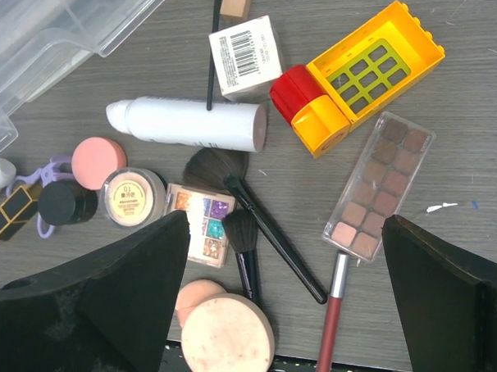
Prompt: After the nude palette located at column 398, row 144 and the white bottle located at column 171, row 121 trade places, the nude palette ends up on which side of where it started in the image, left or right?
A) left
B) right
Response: A

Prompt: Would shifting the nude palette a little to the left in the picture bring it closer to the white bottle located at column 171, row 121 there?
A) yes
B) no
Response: A

